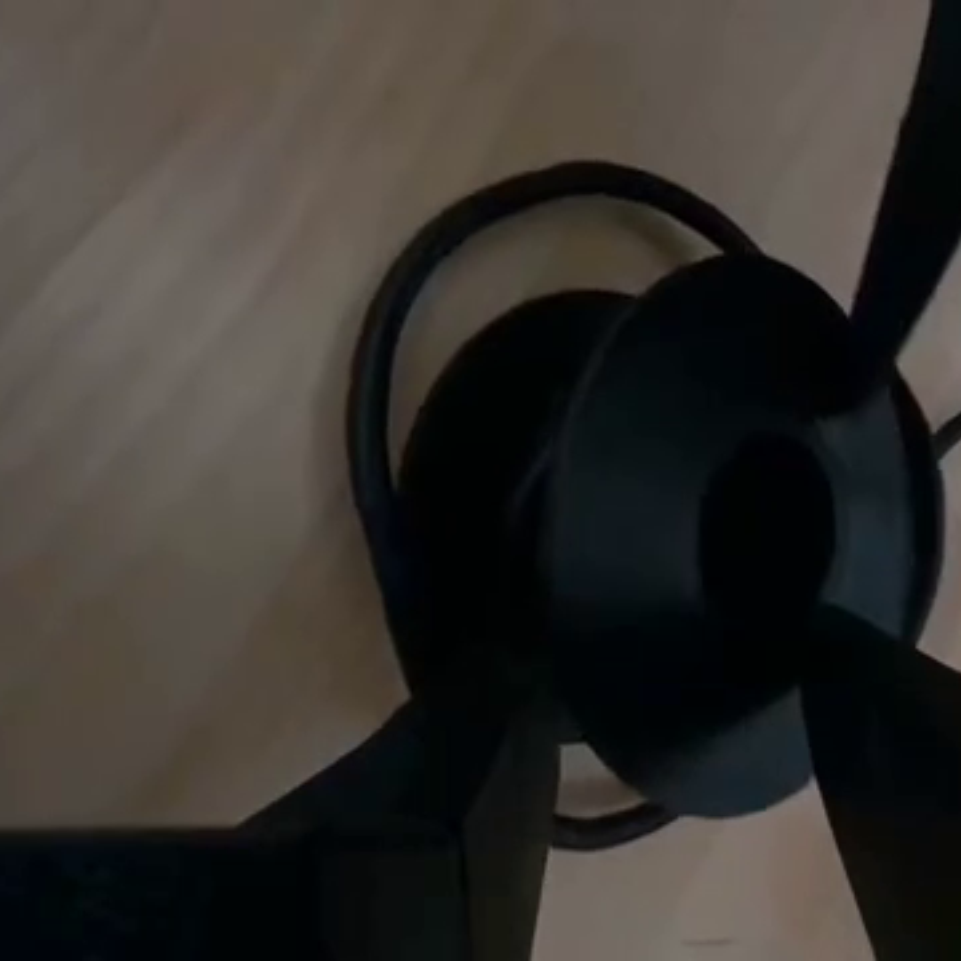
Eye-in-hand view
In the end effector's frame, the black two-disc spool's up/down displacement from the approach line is 19 mm up.
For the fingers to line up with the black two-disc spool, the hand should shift 3 mm to the left.
